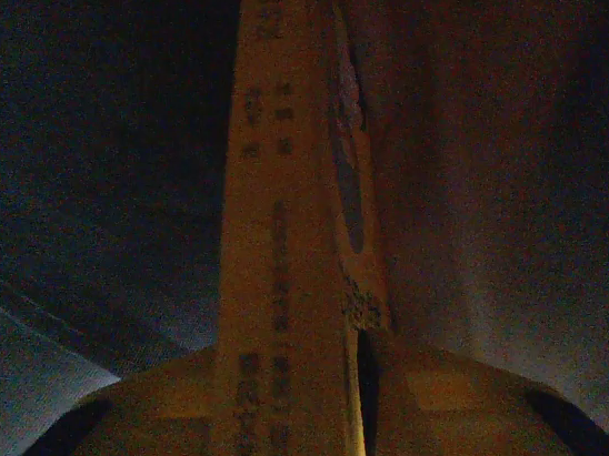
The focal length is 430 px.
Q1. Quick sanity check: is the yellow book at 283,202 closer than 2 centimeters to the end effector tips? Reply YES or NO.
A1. NO

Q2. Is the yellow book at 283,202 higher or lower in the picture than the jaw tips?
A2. higher

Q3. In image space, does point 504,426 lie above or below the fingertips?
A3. below

